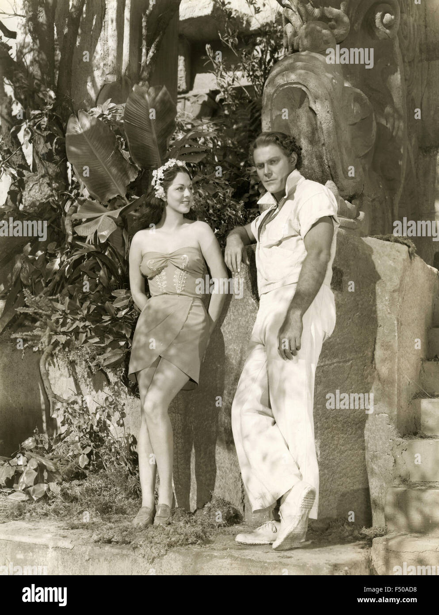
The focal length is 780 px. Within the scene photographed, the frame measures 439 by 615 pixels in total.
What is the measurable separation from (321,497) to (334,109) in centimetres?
261

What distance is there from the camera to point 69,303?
5.97 meters

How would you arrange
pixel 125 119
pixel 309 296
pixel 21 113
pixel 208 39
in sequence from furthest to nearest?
pixel 208 39 > pixel 21 113 > pixel 125 119 > pixel 309 296

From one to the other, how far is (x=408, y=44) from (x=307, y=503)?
4.43 meters

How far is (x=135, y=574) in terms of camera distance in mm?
4410

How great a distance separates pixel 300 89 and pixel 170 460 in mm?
2677

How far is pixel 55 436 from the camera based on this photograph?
6.15m

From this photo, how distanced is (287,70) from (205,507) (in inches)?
120

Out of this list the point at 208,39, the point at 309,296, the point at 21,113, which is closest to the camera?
the point at 309,296

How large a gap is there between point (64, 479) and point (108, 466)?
398 mm

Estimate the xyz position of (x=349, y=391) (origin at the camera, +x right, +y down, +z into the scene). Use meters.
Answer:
(0.83, 0.53, 4.98)

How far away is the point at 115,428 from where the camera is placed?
5723mm

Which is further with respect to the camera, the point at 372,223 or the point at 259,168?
the point at 372,223

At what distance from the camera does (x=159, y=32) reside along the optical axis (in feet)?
26.1

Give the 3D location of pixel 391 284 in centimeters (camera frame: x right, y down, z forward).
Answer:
(112, -15, 507)

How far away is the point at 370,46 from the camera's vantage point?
639 centimetres

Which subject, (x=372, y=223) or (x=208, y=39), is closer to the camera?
(x=372, y=223)

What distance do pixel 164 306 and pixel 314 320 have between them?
1.02 meters

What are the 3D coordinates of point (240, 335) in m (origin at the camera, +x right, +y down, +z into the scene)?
(0.14, 0.18, 5.08)

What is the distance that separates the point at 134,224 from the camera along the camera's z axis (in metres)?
5.65

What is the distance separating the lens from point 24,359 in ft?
21.4

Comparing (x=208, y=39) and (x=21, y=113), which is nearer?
(x=21, y=113)

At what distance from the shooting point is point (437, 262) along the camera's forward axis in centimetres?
717
